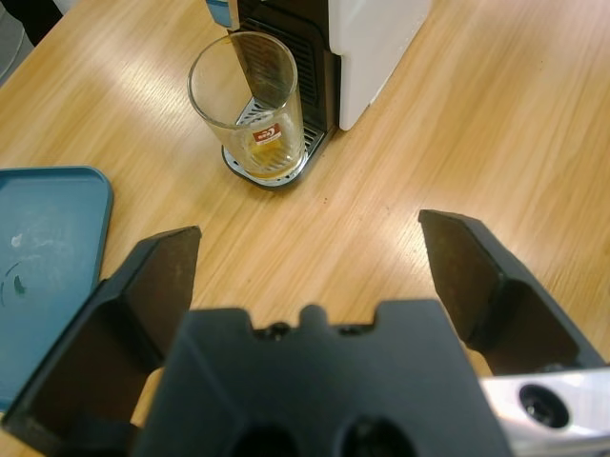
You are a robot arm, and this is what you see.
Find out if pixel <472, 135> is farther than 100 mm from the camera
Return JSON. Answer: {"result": true}
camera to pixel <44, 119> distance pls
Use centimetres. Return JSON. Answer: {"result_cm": 31.8}
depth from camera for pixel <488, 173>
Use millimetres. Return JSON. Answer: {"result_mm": 268}
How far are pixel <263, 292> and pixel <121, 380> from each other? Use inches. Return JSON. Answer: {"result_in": 7.3}
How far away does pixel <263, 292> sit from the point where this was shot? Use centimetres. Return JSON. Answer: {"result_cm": 26.0}
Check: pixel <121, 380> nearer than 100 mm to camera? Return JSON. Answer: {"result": true}
